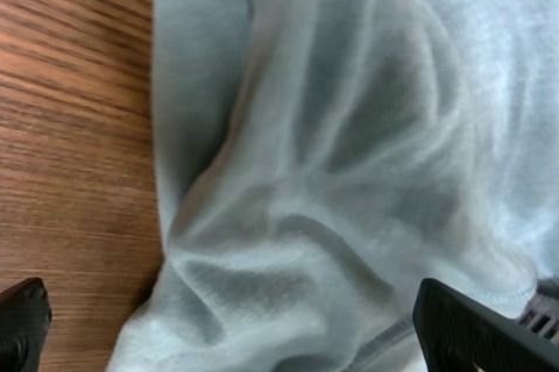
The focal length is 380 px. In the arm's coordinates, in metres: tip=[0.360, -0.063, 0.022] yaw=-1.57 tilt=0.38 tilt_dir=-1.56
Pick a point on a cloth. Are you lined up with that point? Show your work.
Cloth: at (380, 81)
Going straight down, the gripper lands at: (193, 225)
Error right in the image ≈ 0.063 m
Error up in the image ≈ 0.043 m
Image right, in the arm's axes = (cos(yaw), sin(yaw)) = (cos(-1.57), sin(-1.57)) = (0.001, -1.000)
Image up, in the arm's axes = (-sin(yaw), cos(yaw)) = (1.000, 0.001)
Move = error right × image right + error up × image up = 0.063 × (0.001, -1.000) + 0.043 × (1.000, 0.001) = (0.043, -0.063) m
New position = tip + move = (0.360, -0.063) + (0.043, -0.063) = (0.403, -0.126) m
Length of the move = √(0.043² + (-0.063)²) = 0.076 m
Lined up (within 0.02 m)? 0.076 ≥ 0.02, so no
